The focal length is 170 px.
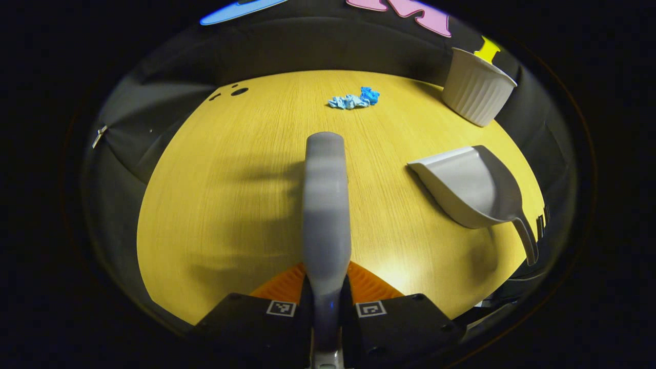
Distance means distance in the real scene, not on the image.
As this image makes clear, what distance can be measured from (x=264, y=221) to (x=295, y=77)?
17.91 inches

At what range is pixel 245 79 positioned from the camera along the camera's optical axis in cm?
38.4

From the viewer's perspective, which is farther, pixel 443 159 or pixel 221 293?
pixel 443 159

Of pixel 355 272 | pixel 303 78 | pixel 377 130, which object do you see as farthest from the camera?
pixel 303 78

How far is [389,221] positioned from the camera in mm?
169

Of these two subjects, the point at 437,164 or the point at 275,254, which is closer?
the point at 275,254

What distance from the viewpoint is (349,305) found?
7.1 cm

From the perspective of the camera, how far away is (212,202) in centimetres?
17.4

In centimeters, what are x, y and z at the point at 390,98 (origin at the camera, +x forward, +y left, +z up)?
(31.3, -14.8, 24.0)

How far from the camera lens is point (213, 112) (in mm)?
287

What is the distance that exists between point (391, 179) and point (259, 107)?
295mm

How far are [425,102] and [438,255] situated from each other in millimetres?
414

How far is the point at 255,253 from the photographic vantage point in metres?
0.146

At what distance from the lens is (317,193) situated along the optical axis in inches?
4.51

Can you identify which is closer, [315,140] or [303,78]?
[315,140]

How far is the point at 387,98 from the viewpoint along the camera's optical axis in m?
0.311

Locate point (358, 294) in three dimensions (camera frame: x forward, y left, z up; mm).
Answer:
(81, -19, -76)

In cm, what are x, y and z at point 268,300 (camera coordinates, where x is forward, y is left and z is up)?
(6.6, 3.2, -7.1)

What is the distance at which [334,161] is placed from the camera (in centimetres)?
12.7

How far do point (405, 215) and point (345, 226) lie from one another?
0.332 ft

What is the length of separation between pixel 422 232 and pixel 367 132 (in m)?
0.184

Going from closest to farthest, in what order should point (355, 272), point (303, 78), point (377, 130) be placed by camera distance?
point (355, 272) → point (377, 130) → point (303, 78)

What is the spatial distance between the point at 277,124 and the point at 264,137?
3.8cm
